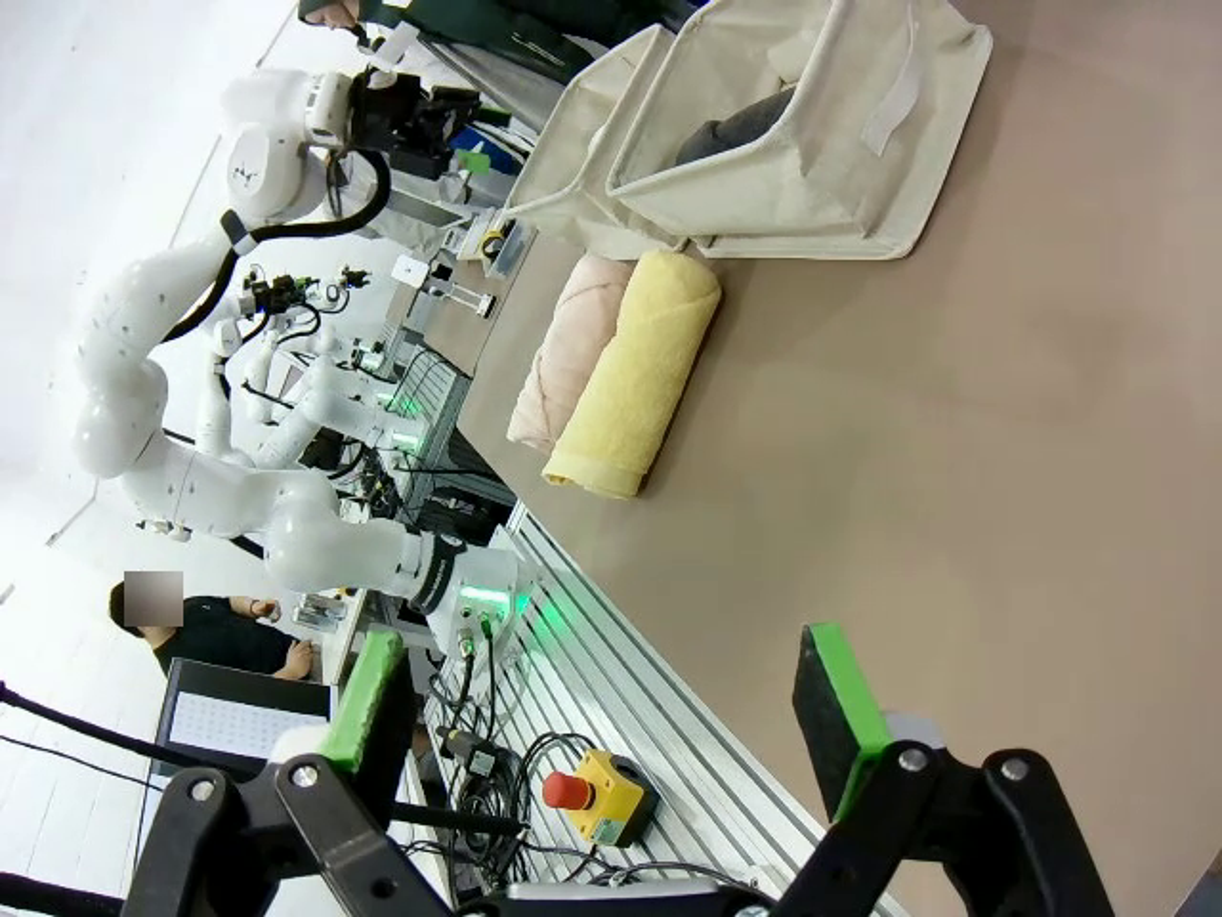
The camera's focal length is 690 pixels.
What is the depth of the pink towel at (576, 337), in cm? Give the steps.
True span ≈ 21.1 cm
Endpoints: (530, 446), (610, 260)
Span in the image = √((610 − 530)² + (446 − 260)²) = 202 px
Depth = focal length × true span / span in the image = 690 × 21.1 / 202 = 72.1 cm
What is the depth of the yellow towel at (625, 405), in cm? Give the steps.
True span ≈ 20.9 cm
Endpoints: (588, 488), (692, 259)
Span in the image = √((692 − 588)² + (488 − 259)²) = 252 px
Depth = focal length × true span / span in the image = 690 × 20.9 / 252 = 57.2 cm
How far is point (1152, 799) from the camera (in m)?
0.191
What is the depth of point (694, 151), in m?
0.569
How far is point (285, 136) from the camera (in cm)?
62.5
